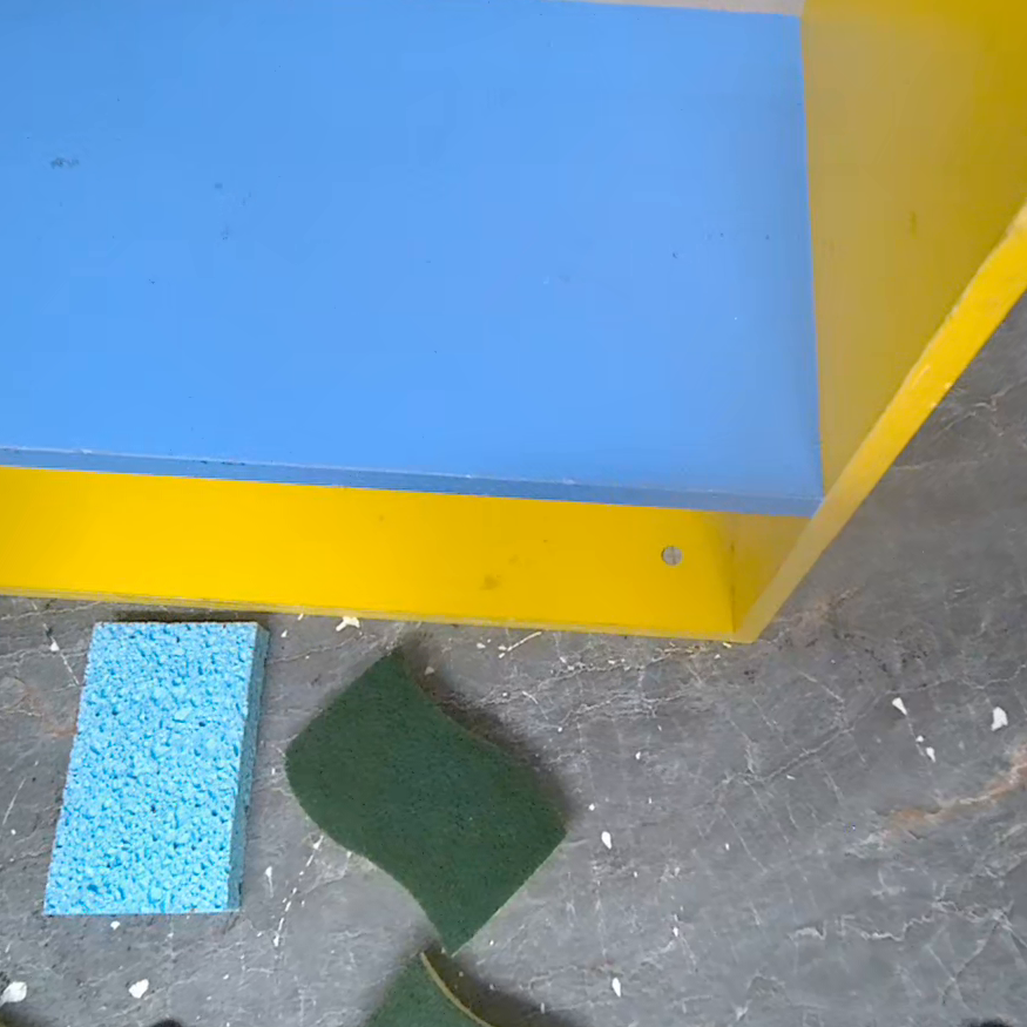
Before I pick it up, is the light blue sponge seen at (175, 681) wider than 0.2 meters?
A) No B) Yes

A

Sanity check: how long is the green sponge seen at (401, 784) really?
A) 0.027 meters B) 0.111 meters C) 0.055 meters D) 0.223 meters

B

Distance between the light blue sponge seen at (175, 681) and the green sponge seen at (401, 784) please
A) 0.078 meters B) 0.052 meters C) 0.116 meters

C

